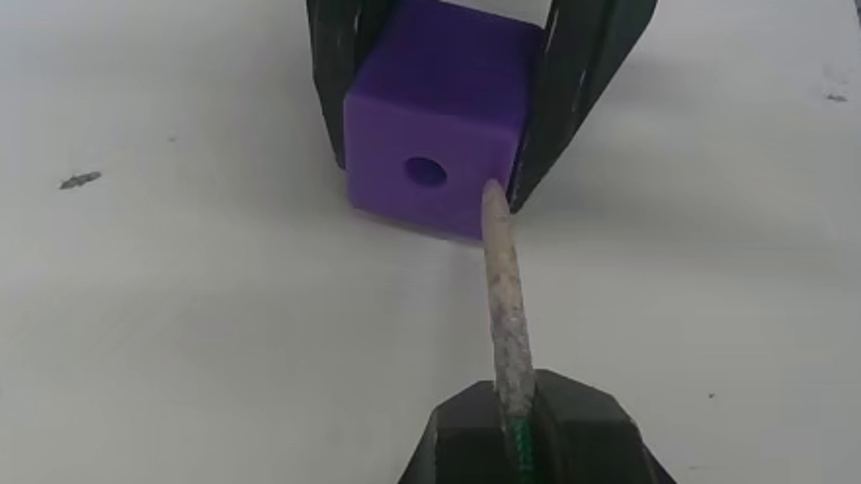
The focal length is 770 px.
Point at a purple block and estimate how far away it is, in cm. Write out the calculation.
Position in the image: (436, 104)
Edges: (406, 221), (461, 7)
Apparent size = √((461 − 406)² + (221 − 7)²) = 221 px
True size ≈ 3.9 cm
Distance = focal length × true size / apparent size = 770 × 3.9 / 221 = 13.6 cm
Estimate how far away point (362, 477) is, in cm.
13.2
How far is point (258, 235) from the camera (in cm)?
15.1
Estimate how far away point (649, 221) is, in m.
0.155
